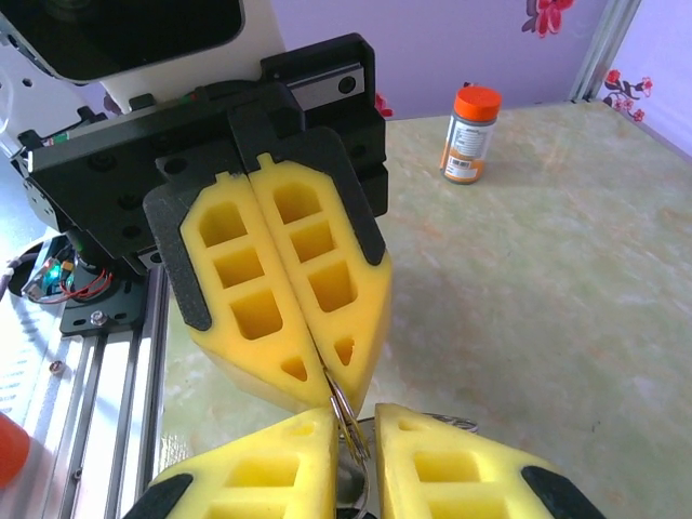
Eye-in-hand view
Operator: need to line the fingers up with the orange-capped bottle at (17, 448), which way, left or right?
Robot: Left
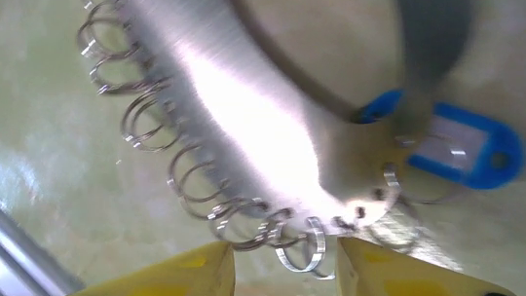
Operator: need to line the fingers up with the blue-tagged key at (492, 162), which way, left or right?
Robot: Right
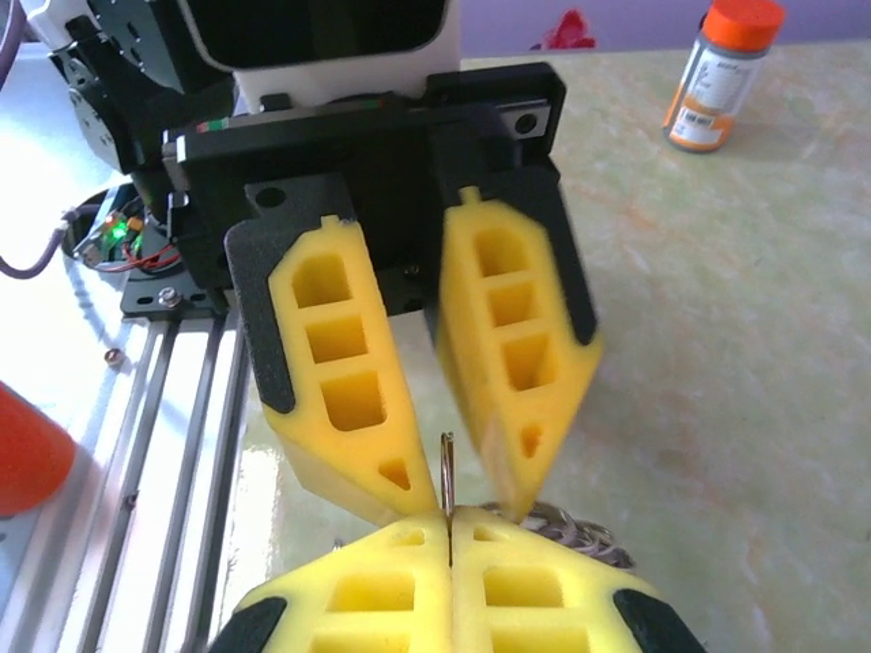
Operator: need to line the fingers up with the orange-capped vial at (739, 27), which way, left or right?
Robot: Right
